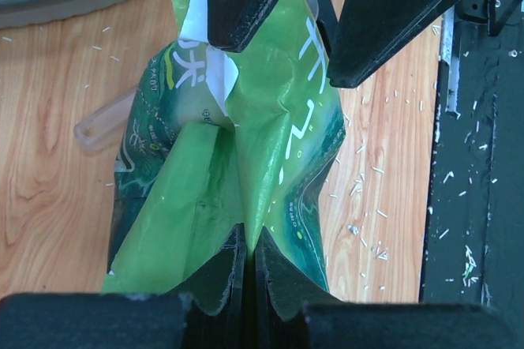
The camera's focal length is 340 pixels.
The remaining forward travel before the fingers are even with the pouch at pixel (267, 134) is 0.5 in.
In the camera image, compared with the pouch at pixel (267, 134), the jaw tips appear lower.
